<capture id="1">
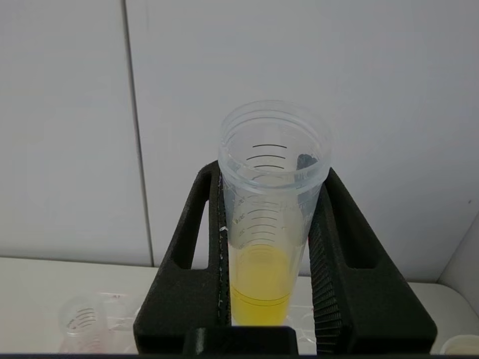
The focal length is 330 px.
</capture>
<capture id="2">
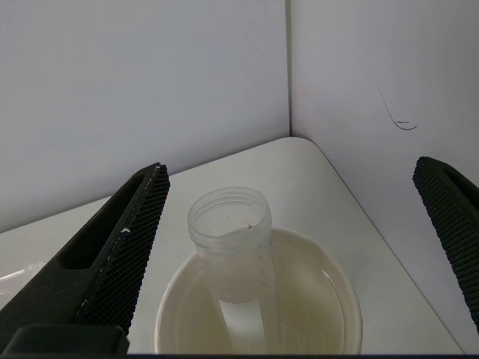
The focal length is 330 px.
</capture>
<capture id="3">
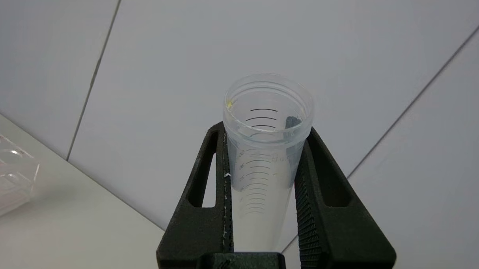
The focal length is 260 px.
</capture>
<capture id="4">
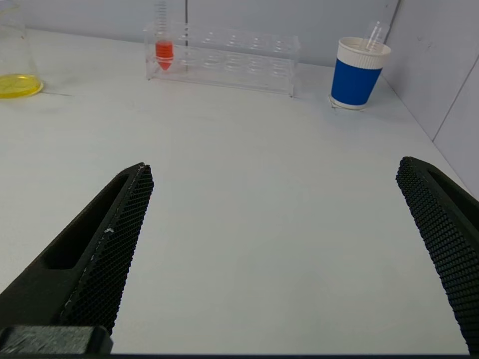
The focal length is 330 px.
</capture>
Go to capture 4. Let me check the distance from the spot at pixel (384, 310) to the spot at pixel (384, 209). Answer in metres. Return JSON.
{"value_m": 0.119}
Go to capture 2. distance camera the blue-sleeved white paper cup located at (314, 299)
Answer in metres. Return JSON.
{"value_m": 0.128}
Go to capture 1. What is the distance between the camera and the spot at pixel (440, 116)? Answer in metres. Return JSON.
{"value_m": 0.324}
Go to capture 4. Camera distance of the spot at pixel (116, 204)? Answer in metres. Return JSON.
{"value_m": 0.101}
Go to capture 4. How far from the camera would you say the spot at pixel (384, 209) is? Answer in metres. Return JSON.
{"value_m": 0.324}
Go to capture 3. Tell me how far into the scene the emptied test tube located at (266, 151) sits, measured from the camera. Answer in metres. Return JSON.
{"value_m": 0.134}
